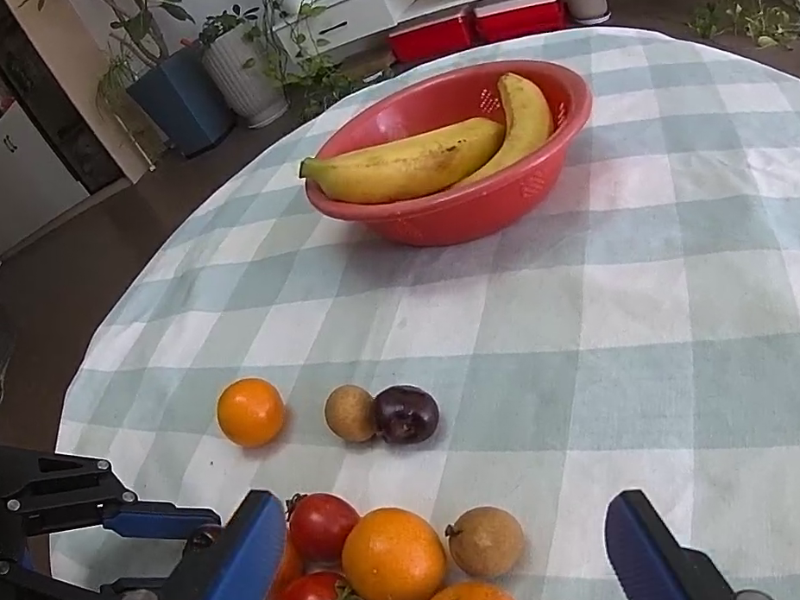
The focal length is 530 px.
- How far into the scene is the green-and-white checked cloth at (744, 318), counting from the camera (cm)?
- About 21.4 cm.
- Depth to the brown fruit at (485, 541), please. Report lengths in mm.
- Roughly 175 mm.
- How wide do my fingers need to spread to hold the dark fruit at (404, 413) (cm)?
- Best guess: 2.9 cm.
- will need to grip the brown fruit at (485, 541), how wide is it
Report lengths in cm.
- Just about 2.6 cm.
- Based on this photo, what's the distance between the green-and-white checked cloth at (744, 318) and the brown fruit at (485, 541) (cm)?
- 15.3 cm
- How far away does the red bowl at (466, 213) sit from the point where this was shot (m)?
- Its depth is about 0.283 m.
